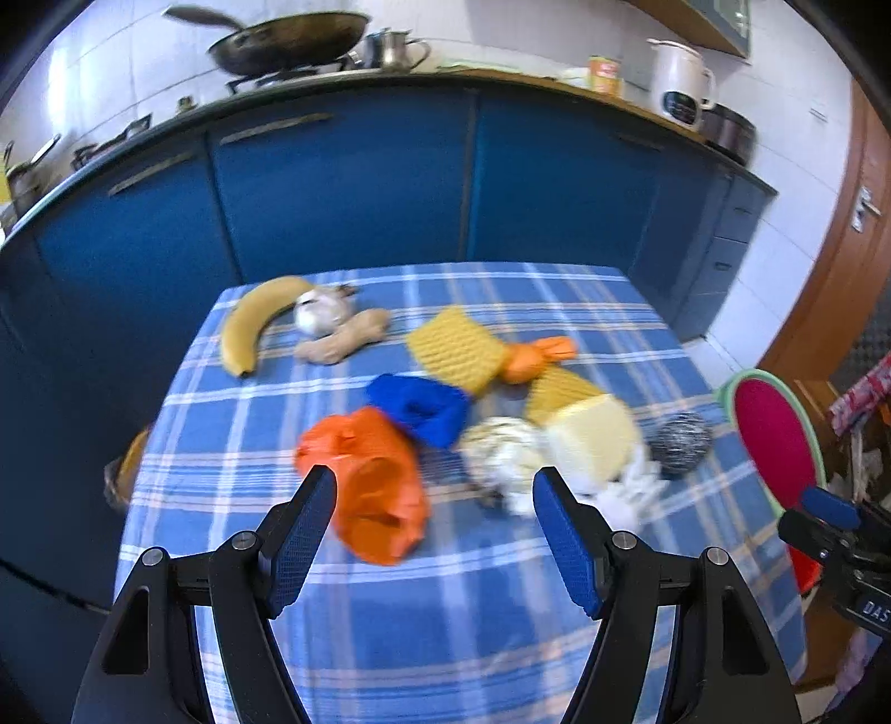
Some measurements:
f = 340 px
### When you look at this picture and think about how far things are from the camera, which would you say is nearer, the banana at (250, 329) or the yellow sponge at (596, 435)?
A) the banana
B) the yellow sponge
B) the yellow sponge

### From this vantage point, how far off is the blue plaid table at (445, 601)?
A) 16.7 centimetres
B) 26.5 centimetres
A) 16.7 centimetres

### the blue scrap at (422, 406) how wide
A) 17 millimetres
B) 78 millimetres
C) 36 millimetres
C) 36 millimetres

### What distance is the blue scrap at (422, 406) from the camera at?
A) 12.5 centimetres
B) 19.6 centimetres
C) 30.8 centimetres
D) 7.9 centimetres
B) 19.6 centimetres

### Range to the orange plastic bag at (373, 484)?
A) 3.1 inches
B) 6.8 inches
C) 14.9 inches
B) 6.8 inches

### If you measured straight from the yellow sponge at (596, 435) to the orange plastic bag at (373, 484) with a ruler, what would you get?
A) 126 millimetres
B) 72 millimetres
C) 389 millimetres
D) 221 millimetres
A) 126 millimetres

